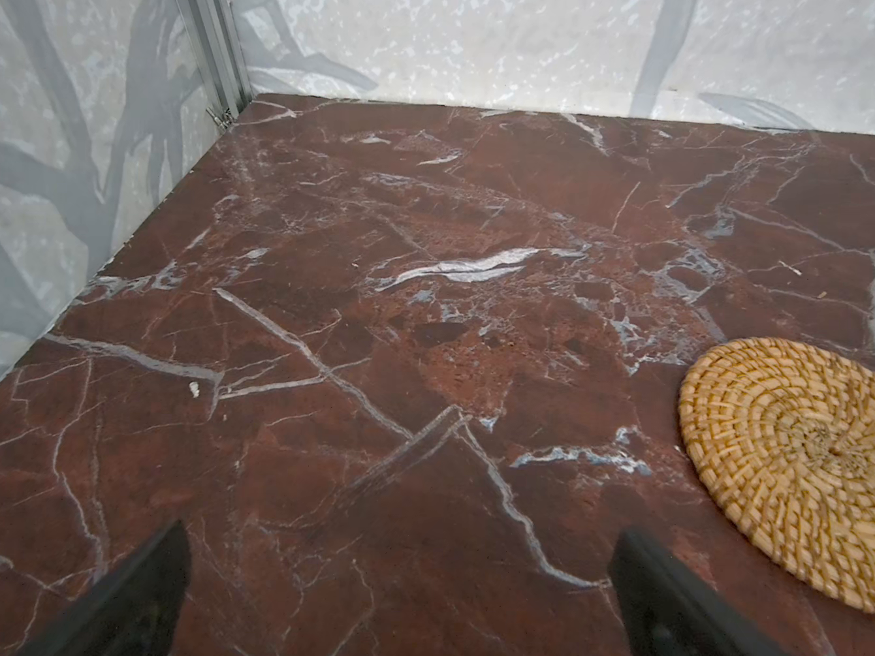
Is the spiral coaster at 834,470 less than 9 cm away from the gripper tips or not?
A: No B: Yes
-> A: No
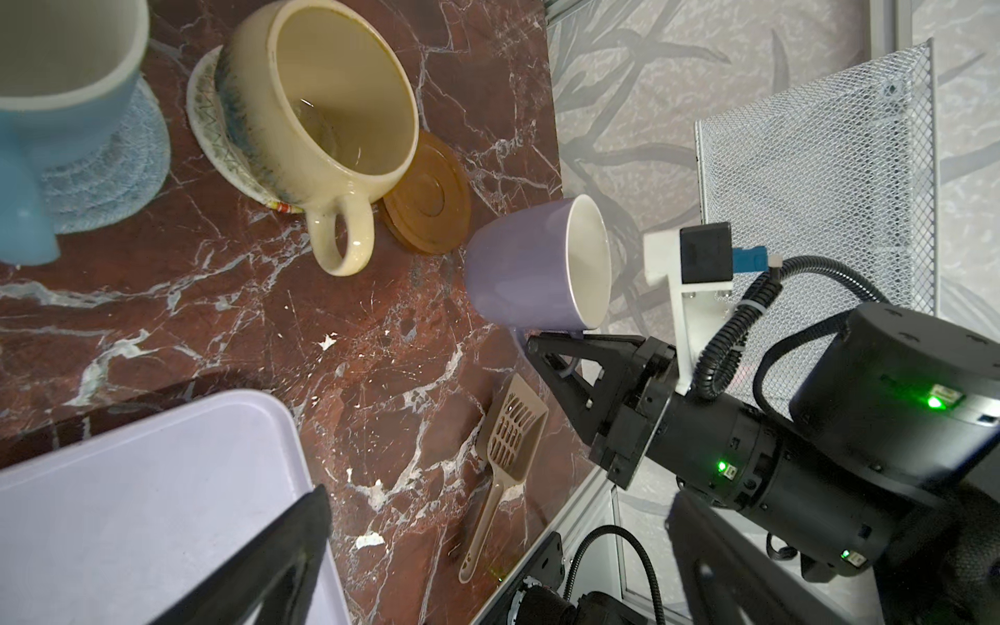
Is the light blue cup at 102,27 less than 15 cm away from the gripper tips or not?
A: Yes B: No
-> B: No
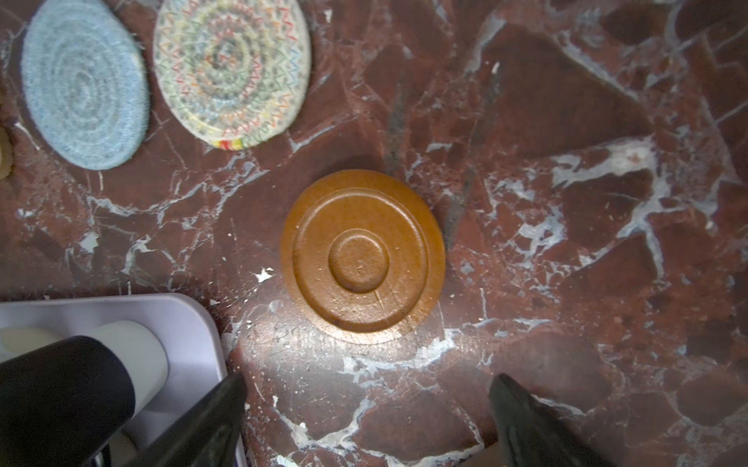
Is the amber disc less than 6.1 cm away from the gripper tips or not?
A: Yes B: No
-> B: No
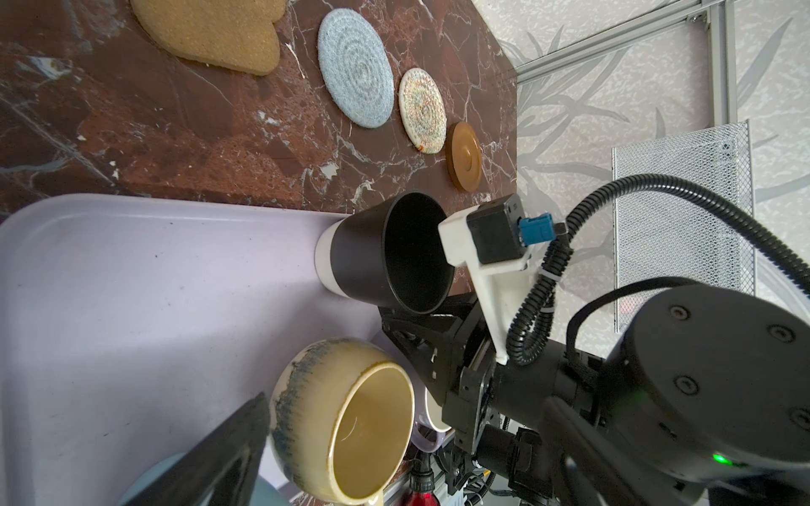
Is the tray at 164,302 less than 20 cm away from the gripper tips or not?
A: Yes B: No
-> A: Yes
